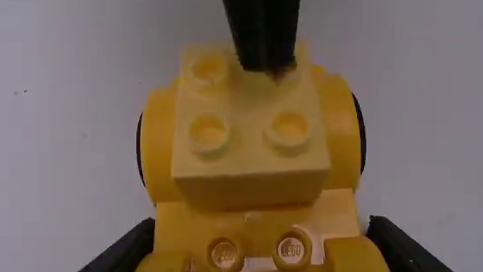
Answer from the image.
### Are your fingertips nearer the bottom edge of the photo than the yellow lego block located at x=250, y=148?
Yes.

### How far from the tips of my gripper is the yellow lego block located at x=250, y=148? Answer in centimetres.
3.7 cm from the fingertips.

